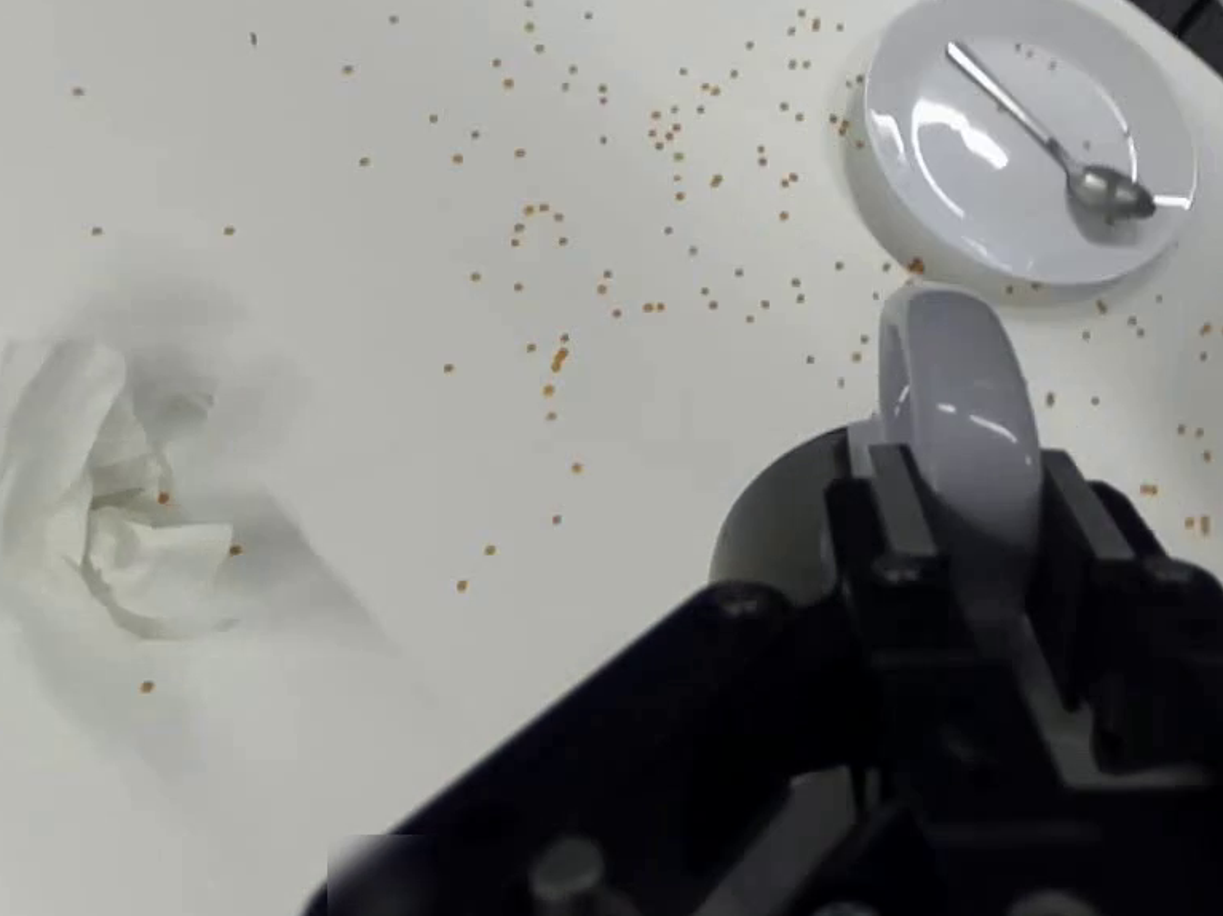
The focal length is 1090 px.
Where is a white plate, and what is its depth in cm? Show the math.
Pixel: (930, 216)
Edge pixels: (856, 85), (1195, 210)
Span in the image = sqrt((1195 - 856)^2 + (210 - 85)^2) = 361 px
Actual span ≈ 19.5 cm
Depth = focal length * actual span / span in the image = 1090 * 19.5 / 361 = 58.9 cm
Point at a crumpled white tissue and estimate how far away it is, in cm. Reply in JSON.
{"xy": [90, 503], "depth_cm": 41.6}
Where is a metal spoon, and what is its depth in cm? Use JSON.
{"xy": [1019, 112], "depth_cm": 59.9}
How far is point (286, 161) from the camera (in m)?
0.510
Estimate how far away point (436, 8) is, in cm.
55.6
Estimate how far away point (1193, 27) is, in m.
0.709
